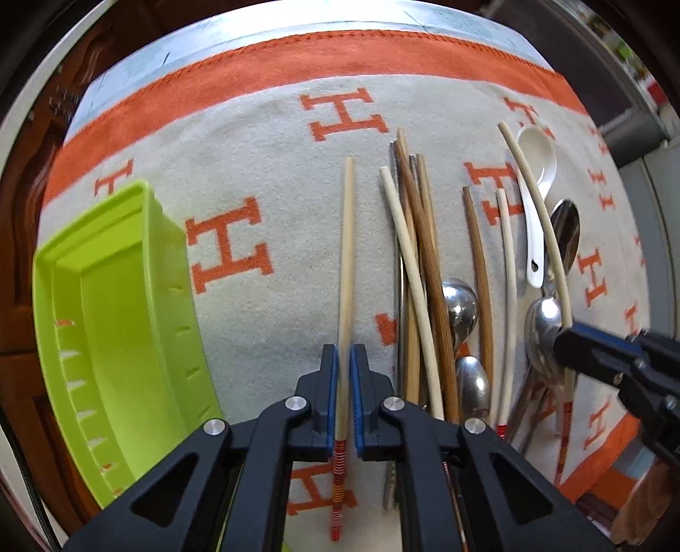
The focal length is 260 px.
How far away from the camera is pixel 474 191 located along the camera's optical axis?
14.1 centimetres

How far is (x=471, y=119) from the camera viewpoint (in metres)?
0.146

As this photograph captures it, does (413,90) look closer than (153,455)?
No

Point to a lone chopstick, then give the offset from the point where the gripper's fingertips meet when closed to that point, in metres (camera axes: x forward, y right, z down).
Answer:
(347, 263), offset (0.003, 0.005, -0.047)

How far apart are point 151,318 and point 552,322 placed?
21.1 cm

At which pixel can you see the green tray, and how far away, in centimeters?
(115, 323), 12.1 centimeters

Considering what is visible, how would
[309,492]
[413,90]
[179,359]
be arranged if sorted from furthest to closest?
1. [413,90]
2. [309,492]
3. [179,359]

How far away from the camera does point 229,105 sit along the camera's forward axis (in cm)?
13.7

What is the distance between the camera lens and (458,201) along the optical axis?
5.49 inches

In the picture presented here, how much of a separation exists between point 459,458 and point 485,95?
249mm

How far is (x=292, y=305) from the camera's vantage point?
5.13 inches

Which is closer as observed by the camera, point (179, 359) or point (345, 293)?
point (179, 359)

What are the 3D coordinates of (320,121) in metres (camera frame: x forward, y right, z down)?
(0.139, -0.011, -0.104)

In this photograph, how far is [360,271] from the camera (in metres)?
0.133

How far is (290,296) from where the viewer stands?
131mm

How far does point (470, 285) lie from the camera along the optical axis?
13.6 centimetres

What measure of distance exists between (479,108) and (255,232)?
0.628 feet

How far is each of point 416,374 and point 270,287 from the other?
0.087 metres

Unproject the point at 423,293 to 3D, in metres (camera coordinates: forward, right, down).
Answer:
(0.126, 0.042, 0.002)
